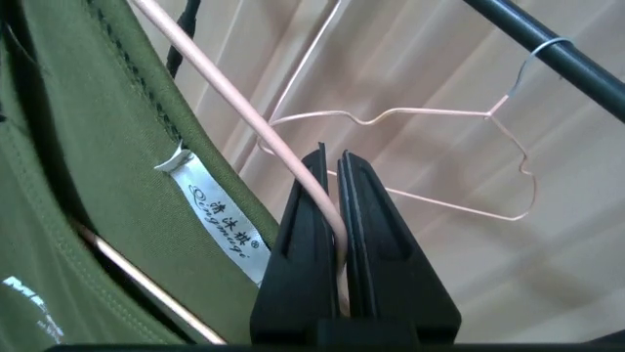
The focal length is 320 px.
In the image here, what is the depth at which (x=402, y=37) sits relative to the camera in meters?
0.60

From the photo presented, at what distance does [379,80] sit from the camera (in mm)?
653

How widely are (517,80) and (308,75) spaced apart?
417mm

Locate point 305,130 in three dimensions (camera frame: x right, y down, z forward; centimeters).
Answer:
(-1.7, -11.6, 79.3)

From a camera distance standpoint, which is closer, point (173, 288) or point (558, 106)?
point (173, 288)

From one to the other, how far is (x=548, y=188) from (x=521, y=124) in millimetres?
122

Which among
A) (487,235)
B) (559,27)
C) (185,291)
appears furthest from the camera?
(487,235)

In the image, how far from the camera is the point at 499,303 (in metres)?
0.66

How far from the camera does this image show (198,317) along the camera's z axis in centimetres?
14.1

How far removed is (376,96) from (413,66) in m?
0.10

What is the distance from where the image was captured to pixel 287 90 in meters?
0.76

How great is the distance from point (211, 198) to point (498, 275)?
27.80 inches

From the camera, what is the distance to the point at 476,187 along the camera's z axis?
616 mm

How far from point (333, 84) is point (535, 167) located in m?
0.42

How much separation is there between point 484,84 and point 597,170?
8.77 inches

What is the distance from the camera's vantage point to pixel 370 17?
0.62 m

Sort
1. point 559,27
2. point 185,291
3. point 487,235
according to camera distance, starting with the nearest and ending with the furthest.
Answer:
point 185,291 < point 559,27 < point 487,235

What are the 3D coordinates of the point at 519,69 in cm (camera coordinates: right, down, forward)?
(34.2, -17.7, 51.6)

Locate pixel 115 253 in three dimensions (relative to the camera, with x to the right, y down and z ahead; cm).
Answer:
(-9.3, 3.6, 14.7)

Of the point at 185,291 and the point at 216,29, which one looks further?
the point at 216,29

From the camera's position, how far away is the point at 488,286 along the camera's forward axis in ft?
2.18

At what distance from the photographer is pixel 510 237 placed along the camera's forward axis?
0.61 metres

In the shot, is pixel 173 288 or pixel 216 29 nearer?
pixel 173 288
